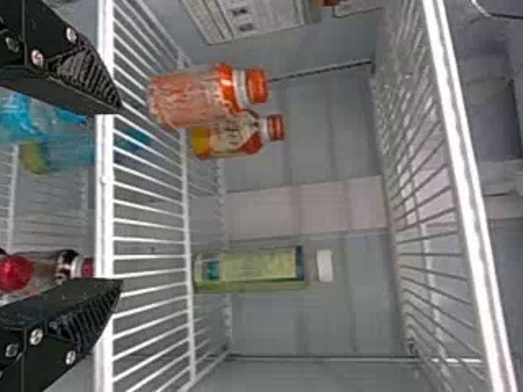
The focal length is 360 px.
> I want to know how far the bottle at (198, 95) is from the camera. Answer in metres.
0.38 metres
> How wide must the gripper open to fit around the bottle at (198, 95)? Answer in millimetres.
58 millimetres
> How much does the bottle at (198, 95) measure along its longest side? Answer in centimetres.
13 centimetres
